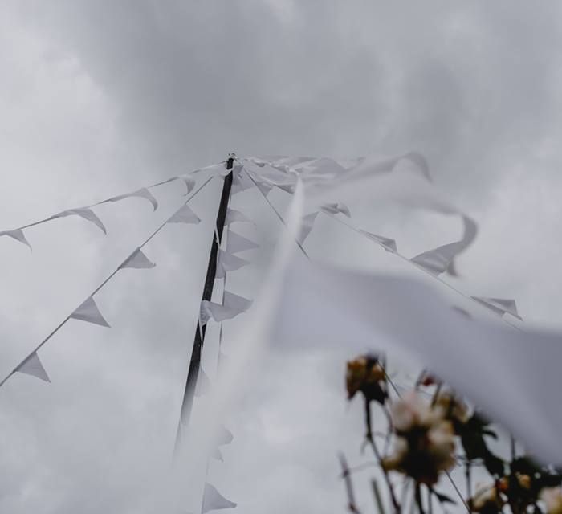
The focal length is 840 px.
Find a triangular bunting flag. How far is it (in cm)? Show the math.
Position in the image: (84, 215)
Edges: (54, 214), (103, 223)
Size in the image = sqrt((103 - 54)**2 + (223 - 214)**2) = 50 px
True size ~ 23.2 cm
Distance from the camera = focal length * true size / size in the image = 840 * 23.2 / 50 = 389.8 cm
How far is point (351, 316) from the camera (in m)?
1.791
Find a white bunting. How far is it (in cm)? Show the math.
Position in the image: (446, 252)
Edges: (425, 269), (475, 228)
Size in the image = sqrt((475 - 425)**2 + (269 - 228)**2) = 65 px
True size ~ 26.9 cm
Distance from the camera = focal length * true size / size in the image = 840 * 26.9 / 65 = 347.6 cm
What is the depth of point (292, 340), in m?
1.773
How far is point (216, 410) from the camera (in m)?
1.761
